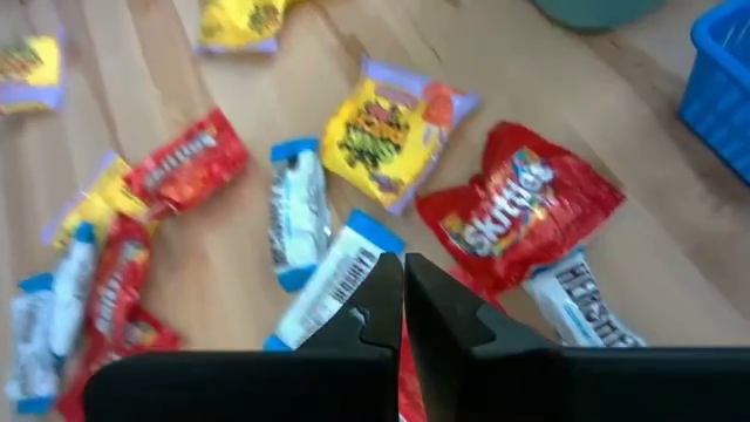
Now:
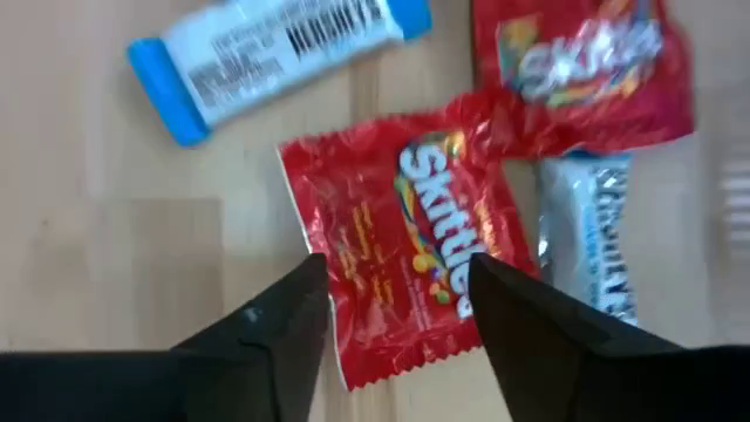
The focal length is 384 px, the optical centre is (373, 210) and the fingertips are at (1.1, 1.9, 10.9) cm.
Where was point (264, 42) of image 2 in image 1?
[322, 309]
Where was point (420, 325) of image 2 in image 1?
out of view
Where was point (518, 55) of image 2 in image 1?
[461, 235]
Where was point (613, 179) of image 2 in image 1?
[576, 274]
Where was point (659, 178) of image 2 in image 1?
[622, 245]
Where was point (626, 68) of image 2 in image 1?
[529, 205]
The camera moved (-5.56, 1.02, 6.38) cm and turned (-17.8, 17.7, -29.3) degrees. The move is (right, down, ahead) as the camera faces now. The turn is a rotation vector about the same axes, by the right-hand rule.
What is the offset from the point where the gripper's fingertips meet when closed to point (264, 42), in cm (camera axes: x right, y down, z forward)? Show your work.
Same point in image 1: (322, 309)
Lens distortion: small
Without the rotation = (322, 309) rotated by (17.8, -17.7, 29.3) degrees = (182, 123)
Parallax in x = 182 - 264 = -82 px
Pixels from centre = 182 - 373 = -191 px
Depth = (focal length * move right - pixels from centre * move ahead) / parallax = (384 * (-5.56) - (-191) * 6.38) / (-82) = (-2135.04 - (-1218.58)) / (-82) = -916.46 / (-82) = 11.2 cm
Right of the camera = (x - centre x) * depth / focal length = (264 - 373) * 11.2 / 384 = -3.2 cm
Down from the camera = (y - centre y) * depth / focal length = (42 - 210) * 11.2 / 384 = -4.9 cm
Offset = (right, down, depth) - fingertips = (-3.2, -4.9, 11.2) - (1.1, 1.9, 10.9) = (-4.3, -6.8, 0.3) cm
Would closing now pinch that exact spot? no
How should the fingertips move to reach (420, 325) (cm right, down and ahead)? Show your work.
Same point in image 1: out of view, so can't triangulate
Depth: about 12.1 cm
Right of the camera = (x - centre x) * depth / focal length = (420 - 373) * 12.1 / 384 = 1.5 cm
Down from the camera = (y - centre y) * depth / focal length = (325 - 210) * 12.1 / 384 = 3.6 cm
Offset = (right, down, depth) - fingertips = (1.5, 3.6, 12.1) - (1.1, 1.9, 10.9) = (0.4, 1.7, 1.2) cm
Would closing now pinch that exact spot? no
